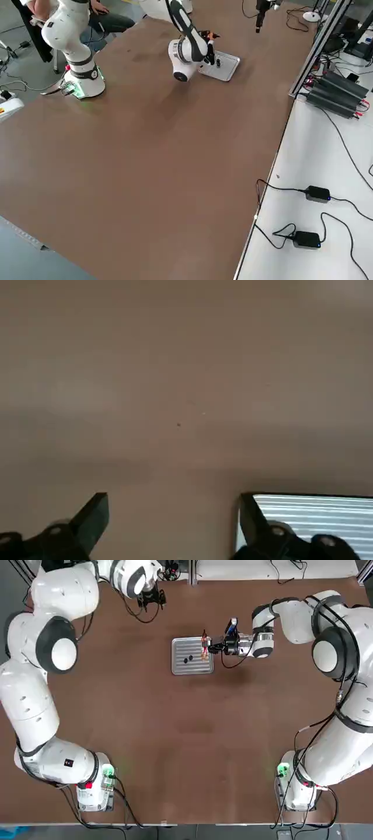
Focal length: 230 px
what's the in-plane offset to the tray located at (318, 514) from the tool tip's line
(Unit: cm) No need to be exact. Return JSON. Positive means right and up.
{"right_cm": 20, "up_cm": -10}
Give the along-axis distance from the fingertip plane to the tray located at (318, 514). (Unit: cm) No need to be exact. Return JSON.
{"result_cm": 16}
